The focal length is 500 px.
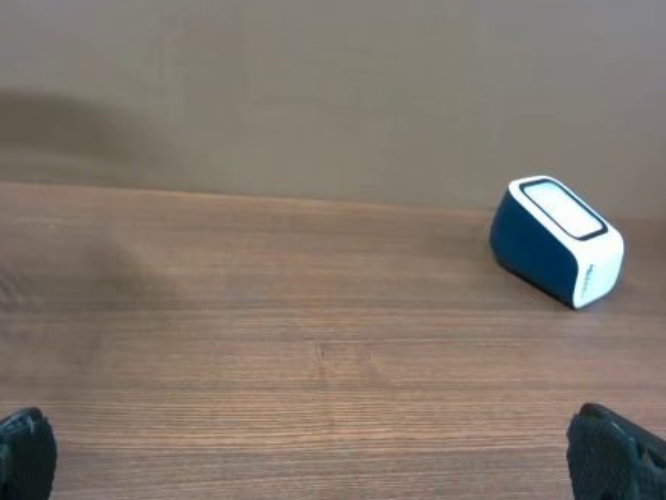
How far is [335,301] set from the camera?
1.456 ft

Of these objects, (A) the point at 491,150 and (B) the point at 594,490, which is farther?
(A) the point at 491,150

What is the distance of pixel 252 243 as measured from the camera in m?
0.515

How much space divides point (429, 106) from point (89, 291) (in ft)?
1.401

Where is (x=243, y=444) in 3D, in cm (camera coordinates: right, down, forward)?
(-5.4, 11.8, 29.6)

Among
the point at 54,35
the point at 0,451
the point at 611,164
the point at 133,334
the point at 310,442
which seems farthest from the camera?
the point at 611,164

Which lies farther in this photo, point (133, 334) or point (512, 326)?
point (512, 326)

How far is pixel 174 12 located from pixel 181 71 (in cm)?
5.8

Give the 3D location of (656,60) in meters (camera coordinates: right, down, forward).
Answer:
(0.386, -0.226, 0.608)

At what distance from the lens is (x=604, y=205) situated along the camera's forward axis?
27.87 inches

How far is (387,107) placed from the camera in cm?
59.4

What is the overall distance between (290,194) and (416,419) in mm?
370

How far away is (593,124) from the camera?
0.641 meters

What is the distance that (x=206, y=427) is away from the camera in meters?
0.303

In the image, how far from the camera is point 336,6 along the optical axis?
0.530 m

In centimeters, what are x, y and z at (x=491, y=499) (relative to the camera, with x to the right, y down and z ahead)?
(9.1, 14.4, 28.7)

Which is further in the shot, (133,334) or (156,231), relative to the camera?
(156,231)

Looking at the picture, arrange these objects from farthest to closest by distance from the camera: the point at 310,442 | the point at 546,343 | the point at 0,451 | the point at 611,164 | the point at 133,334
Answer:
1. the point at 611,164
2. the point at 546,343
3. the point at 133,334
4. the point at 310,442
5. the point at 0,451

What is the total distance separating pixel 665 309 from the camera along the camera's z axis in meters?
0.508

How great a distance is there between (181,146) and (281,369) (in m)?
0.340

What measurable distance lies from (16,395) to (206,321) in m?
0.140

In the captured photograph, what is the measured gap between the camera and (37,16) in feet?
1.620

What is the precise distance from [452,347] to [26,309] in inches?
13.45
